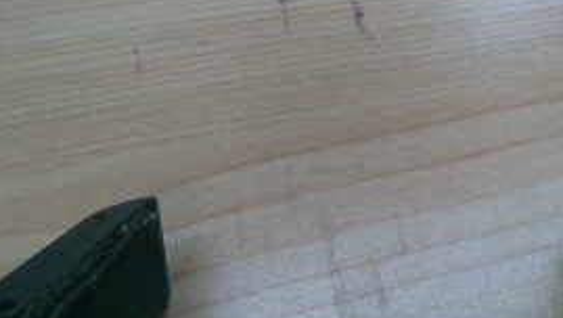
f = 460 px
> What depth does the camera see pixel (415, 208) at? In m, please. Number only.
0.102
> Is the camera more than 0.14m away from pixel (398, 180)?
No.
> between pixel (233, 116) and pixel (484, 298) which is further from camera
pixel (233, 116)
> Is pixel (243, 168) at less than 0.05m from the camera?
No.
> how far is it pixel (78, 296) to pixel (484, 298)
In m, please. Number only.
0.076
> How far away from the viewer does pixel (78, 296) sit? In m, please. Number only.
0.064
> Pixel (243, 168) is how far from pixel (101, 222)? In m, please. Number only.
0.042
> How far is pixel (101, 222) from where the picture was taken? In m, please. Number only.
0.077
